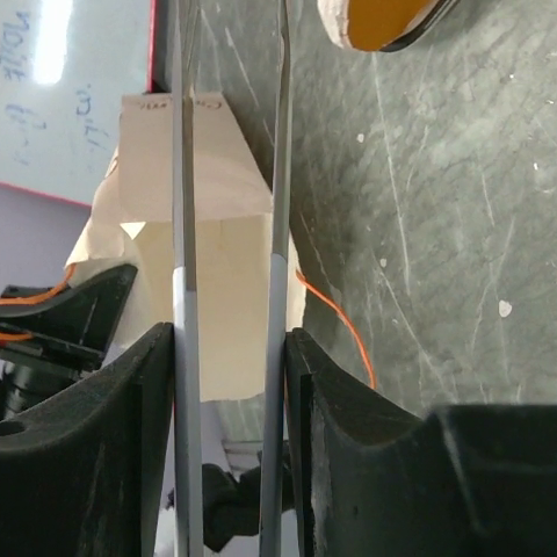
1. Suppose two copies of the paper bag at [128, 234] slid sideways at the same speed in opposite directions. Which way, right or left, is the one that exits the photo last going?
right
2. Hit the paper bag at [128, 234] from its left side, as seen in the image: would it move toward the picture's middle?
yes
